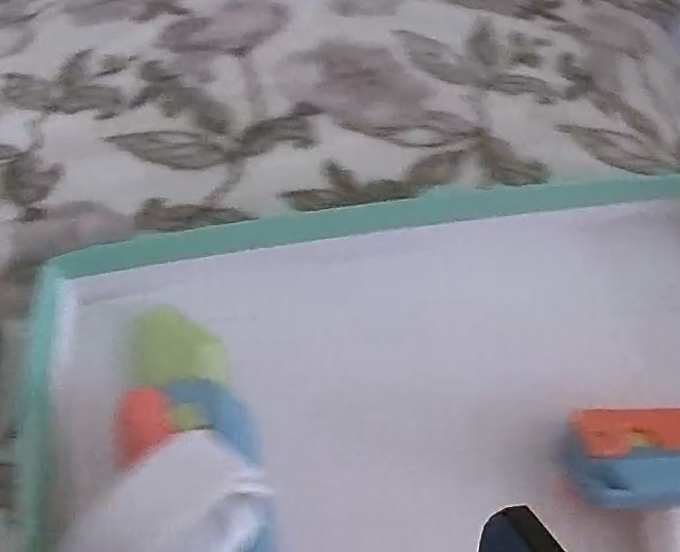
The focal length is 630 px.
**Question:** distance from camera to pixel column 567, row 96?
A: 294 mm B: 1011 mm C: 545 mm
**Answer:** A

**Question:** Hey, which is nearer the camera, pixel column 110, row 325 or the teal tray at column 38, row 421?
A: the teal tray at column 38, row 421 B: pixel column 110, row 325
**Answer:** A

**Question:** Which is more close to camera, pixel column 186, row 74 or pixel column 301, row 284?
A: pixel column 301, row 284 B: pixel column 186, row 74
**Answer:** A

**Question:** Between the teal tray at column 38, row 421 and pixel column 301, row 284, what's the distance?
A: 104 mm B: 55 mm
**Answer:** A

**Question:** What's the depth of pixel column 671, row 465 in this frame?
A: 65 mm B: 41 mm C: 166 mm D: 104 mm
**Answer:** C

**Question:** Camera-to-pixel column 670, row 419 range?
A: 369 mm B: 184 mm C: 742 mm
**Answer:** B

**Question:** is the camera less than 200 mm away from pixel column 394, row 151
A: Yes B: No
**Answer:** B

